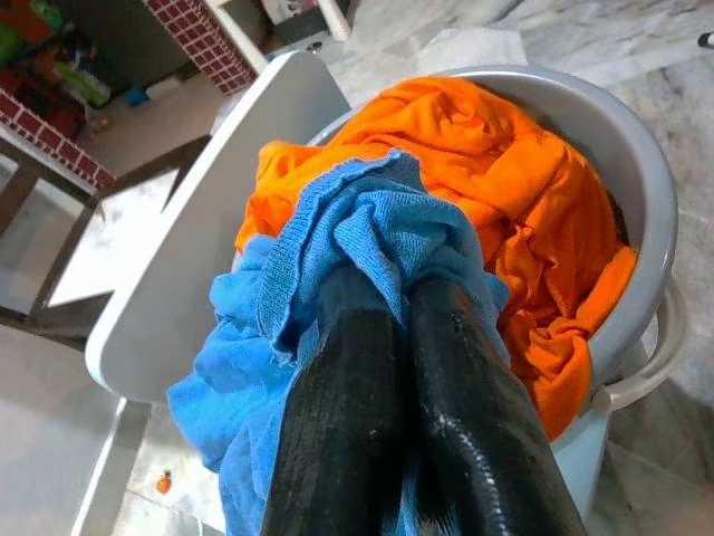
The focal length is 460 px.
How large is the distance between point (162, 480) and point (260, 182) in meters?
0.957

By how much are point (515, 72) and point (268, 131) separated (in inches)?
9.12

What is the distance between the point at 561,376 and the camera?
21.9 cm

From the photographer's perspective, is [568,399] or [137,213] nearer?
[568,399]

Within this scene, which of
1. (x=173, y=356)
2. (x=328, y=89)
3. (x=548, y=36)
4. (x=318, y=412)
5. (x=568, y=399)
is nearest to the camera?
(x=318, y=412)

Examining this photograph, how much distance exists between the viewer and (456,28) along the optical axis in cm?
142.0

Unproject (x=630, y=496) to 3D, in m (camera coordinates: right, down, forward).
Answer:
(0.405, 0.343, 0.668)

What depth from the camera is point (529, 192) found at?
0.898 ft

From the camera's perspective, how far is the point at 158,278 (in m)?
0.375

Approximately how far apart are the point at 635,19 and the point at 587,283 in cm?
116.5

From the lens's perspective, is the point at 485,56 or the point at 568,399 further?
the point at 485,56

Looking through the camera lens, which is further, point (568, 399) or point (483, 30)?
point (483, 30)

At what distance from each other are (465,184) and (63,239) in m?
1.085

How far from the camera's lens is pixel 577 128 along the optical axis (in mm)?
339

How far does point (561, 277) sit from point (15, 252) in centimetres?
110.3

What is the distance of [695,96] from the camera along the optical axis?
93.4 centimetres

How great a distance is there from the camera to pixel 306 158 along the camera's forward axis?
33.0cm

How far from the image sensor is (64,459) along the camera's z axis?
96.9 cm

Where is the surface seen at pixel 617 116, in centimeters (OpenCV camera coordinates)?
(17.0, -10.0, 29.4)

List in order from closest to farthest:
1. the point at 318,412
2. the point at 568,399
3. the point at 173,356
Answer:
1. the point at 318,412
2. the point at 568,399
3. the point at 173,356

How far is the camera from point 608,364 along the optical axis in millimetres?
228

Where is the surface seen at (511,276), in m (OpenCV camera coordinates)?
(0.091, 0.005, 0.270)

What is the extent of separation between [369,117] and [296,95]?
0.185 metres
